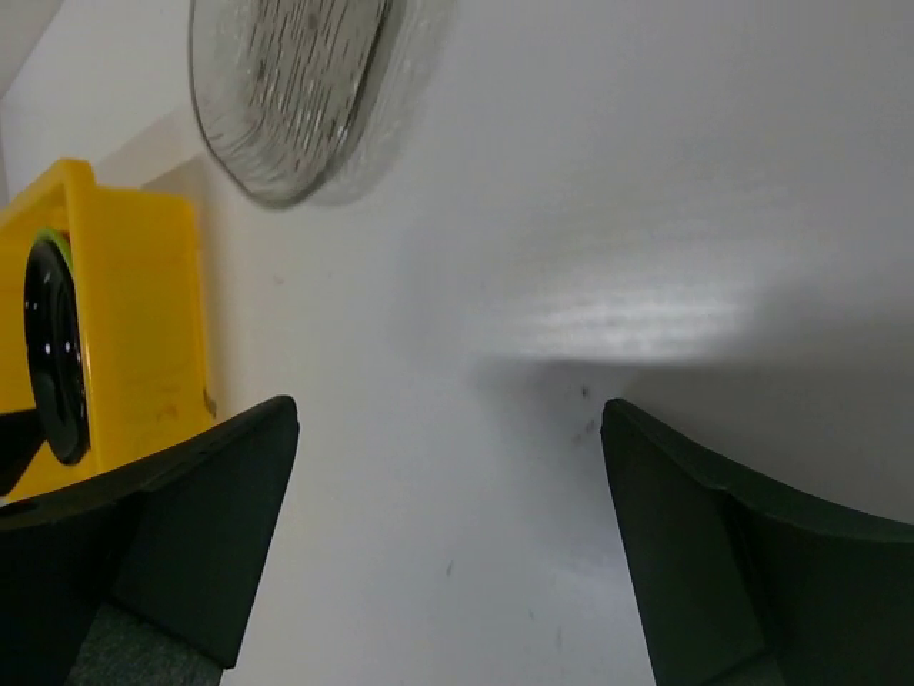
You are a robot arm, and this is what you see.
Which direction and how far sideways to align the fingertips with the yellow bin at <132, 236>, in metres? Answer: About 0.172m left, I think.
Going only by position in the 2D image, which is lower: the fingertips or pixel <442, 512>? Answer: Pixel <442, 512> is lower in the 2D image.
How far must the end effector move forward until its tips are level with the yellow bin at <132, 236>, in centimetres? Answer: About 14.6cm.
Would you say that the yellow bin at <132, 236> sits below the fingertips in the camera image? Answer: No.
